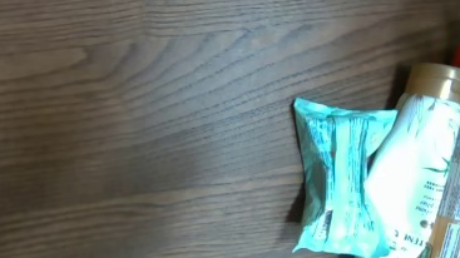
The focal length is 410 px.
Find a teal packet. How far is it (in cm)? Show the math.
Pixel: (341, 134)
Opposite edges: (336, 252), (345, 111)
Apparent span = √((345 − 336)² + (252 − 111)²) = 141 px
Physical span ≈ 11.8 cm
Depth = focal length × physical span ÷ apparent span = 410 × 11.8 ÷ 141 = 34.3 cm
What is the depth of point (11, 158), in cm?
32.2
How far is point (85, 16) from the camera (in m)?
0.316
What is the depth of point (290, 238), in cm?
36.9
